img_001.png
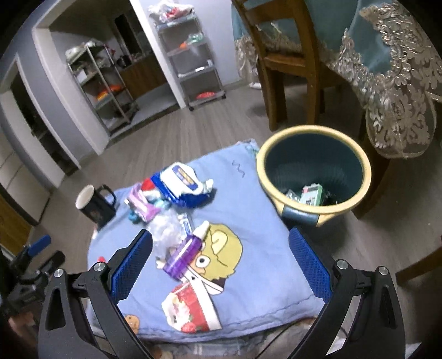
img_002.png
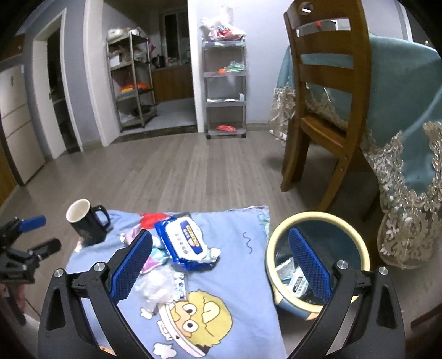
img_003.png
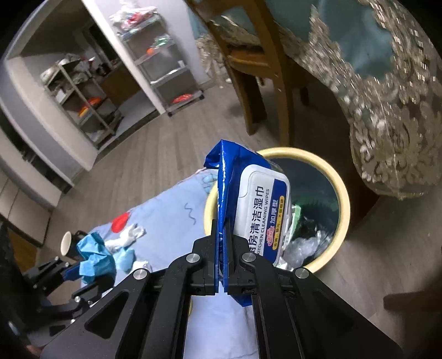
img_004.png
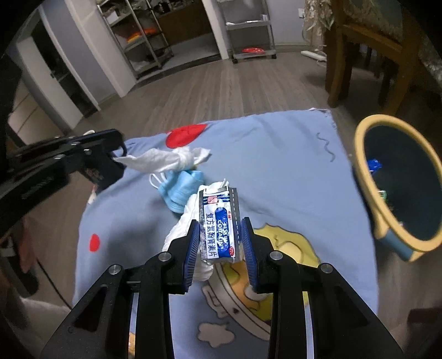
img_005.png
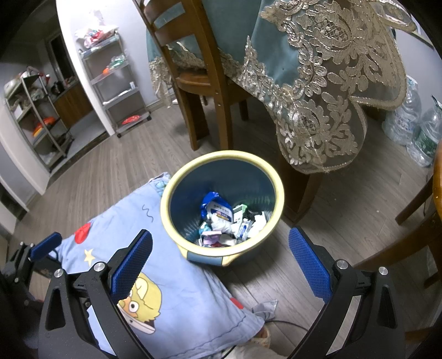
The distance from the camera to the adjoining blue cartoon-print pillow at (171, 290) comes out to 25.6 cm.
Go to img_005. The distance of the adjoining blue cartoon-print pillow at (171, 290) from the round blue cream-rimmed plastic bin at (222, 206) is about 31.1 cm.
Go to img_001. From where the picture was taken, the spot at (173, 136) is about 116.8 cm away.
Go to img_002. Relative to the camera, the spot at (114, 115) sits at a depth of 167.9 cm.
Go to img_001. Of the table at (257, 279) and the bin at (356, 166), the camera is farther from the bin.
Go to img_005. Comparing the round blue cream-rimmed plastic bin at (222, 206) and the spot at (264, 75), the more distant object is the round blue cream-rimmed plastic bin at (222, 206).
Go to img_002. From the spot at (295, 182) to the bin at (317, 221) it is 56.5 cm.
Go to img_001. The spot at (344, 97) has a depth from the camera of 91.6 cm.
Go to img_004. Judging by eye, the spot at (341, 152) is 21.2 cm from the camera.
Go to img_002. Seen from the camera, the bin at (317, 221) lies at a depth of 38.3 cm.
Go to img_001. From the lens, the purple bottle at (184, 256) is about 27.8 cm away.
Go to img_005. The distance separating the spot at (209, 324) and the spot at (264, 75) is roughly 44.9 cm.
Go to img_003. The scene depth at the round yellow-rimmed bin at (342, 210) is 21.8 cm.
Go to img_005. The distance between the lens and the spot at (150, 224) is 35.5 cm.
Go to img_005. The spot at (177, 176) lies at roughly 40.0 cm from the camera.
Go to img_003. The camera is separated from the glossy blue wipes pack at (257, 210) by 12.5 cm.
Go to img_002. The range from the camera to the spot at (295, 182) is 91.2 cm.
